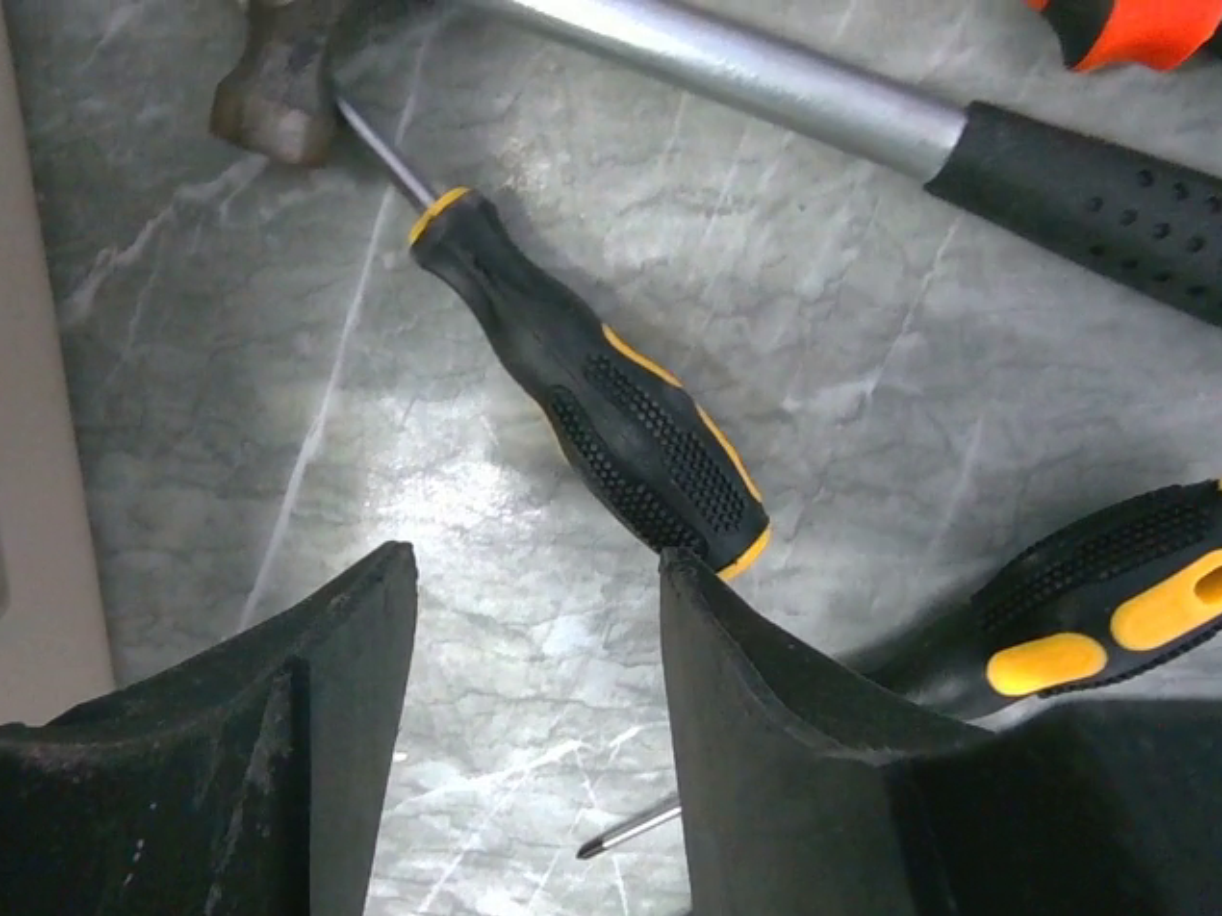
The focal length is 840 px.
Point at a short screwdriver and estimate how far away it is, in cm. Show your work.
Location: (597, 403)
Endpoints: (338, 97), (747, 565)
Size in the image = √((747 − 338)² + (565 − 97)²) = 622 px
Physical size ≈ 11.4 cm
Depth = focal length × physical size ÷ size in the image = 840 × 11.4 ÷ 622 = 15.4 cm
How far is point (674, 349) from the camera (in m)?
0.159
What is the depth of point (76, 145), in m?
0.169
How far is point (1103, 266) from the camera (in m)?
0.134
